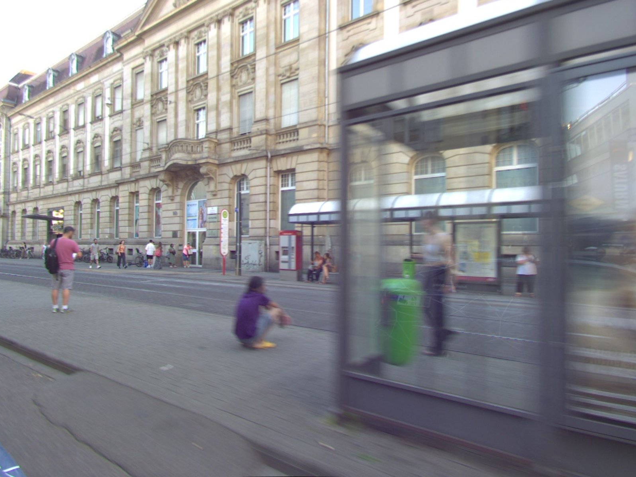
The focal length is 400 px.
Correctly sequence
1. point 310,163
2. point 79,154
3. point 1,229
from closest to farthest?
point 310,163 → point 79,154 → point 1,229

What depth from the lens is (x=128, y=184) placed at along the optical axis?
1173 inches

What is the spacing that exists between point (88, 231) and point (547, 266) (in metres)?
39.4

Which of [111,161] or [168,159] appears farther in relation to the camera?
[111,161]

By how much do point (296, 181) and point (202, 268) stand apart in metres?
8.24

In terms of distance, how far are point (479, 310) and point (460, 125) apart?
21.8ft

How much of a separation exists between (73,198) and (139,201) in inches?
513

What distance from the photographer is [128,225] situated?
30.1 metres

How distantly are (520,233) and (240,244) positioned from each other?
39.3ft

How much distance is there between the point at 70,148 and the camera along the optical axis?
37.5 m

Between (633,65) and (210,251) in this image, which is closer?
(633,65)

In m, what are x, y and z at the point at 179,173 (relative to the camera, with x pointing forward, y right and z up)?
(25.80, -9.25, 4.21)

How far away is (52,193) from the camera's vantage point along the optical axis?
39.4 metres

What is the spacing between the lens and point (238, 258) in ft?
62.2

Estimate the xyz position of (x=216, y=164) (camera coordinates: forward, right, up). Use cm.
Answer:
(2348, -611, 433)

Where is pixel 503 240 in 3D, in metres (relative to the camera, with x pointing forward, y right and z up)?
(12.10, 5.45, -0.07)

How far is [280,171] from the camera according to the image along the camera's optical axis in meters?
21.6

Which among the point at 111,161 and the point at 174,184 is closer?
the point at 174,184

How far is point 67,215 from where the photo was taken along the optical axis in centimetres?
3720

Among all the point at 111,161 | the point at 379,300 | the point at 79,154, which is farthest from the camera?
the point at 79,154

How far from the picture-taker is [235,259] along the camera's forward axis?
22727mm

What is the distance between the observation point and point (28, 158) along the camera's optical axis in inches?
1704

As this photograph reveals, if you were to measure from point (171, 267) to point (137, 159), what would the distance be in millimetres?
10192
